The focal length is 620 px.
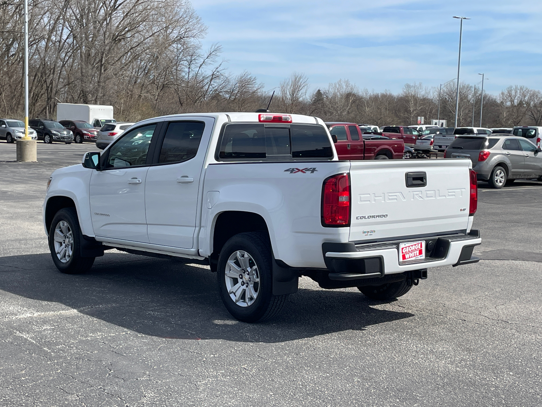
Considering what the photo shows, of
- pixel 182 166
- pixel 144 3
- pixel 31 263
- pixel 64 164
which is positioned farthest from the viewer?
pixel 144 3

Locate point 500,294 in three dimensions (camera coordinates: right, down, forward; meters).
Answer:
(2.58, 1.02, 6.94)

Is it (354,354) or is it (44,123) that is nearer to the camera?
(354,354)

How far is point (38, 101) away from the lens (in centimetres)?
7012

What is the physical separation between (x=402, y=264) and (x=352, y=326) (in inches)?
32.1

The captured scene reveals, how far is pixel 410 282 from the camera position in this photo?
19.2 ft

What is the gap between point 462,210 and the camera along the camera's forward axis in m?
5.77

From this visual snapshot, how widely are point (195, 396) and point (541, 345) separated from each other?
2983 mm

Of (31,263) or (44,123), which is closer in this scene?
(31,263)

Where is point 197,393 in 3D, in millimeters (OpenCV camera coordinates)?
(-474, 1229, 3992)

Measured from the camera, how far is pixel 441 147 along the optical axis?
30.9 m

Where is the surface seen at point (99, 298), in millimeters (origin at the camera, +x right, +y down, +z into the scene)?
(-1794, 988, 6449)

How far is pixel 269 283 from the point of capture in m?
5.39

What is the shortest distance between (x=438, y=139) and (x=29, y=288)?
2685 centimetres

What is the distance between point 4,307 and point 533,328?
500 centimetres

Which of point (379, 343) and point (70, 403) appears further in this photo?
point (379, 343)

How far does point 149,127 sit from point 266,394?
3776 mm

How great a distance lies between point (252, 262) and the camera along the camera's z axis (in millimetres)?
5641

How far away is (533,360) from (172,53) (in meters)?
65.2

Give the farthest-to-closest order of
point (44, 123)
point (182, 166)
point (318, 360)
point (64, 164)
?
1. point (44, 123)
2. point (64, 164)
3. point (182, 166)
4. point (318, 360)

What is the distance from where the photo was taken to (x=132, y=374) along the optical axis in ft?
14.1

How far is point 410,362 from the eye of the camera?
4652 millimetres

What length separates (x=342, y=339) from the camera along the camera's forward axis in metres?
5.21
